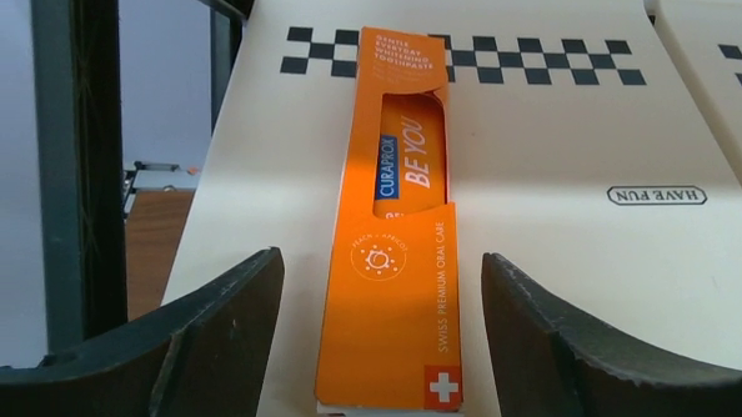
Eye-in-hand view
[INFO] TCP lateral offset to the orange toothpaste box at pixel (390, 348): 0.4 centimeters right.
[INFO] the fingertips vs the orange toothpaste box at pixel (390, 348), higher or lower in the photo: Higher.
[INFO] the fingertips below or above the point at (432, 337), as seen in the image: Above.
